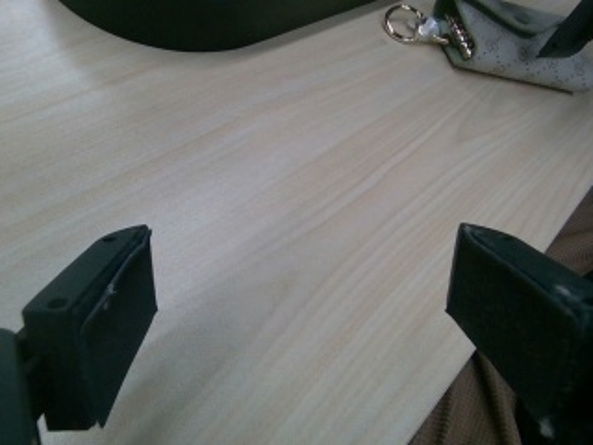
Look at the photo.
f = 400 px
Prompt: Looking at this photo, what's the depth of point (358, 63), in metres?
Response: 0.244 m

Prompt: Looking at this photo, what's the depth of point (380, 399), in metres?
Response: 0.150 m

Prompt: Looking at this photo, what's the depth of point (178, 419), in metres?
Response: 0.125 m

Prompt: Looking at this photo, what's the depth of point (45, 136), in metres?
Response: 0.155 m

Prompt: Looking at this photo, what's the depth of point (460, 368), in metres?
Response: 0.167 m

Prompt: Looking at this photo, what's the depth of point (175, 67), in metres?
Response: 0.195 m

